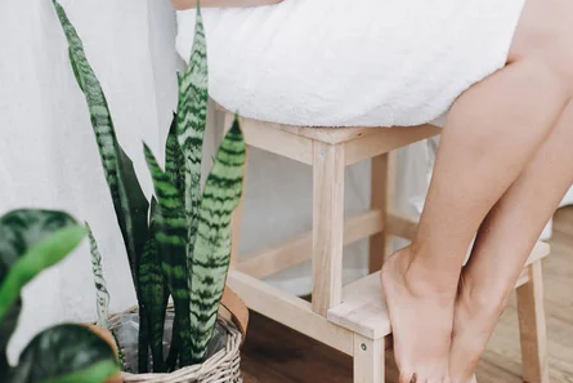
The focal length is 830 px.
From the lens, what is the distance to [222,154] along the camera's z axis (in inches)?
32.0

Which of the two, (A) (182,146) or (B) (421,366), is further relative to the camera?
(B) (421,366)

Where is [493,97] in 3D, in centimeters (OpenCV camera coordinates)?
(25, -11, 100)

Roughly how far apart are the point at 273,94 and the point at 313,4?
0.42 ft

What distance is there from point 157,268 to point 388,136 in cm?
39

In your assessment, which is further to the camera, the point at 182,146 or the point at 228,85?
the point at 228,85

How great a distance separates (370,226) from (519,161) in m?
0.63

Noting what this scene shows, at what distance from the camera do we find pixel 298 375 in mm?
1428

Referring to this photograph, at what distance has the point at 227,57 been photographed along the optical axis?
1142mm

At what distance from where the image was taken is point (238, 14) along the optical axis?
1.15 meters

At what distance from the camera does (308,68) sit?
1.07 m

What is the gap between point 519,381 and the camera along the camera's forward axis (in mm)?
1410

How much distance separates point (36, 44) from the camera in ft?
3.82

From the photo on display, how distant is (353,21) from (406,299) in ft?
1.25

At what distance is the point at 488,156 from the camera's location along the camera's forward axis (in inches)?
40.0

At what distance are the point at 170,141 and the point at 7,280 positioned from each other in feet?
1.28

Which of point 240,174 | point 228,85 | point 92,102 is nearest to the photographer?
point 240,174

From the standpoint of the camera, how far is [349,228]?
5.23 feet

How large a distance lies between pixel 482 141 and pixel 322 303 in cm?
34

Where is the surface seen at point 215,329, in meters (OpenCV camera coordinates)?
(-0.09, 0.18, 1.07)

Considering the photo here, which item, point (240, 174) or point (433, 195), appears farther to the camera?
point (433, 195)

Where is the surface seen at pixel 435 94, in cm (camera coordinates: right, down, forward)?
(19, -12, 104)

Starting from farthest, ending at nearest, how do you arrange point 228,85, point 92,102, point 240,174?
point 228,85, point 92,102, point 240,174
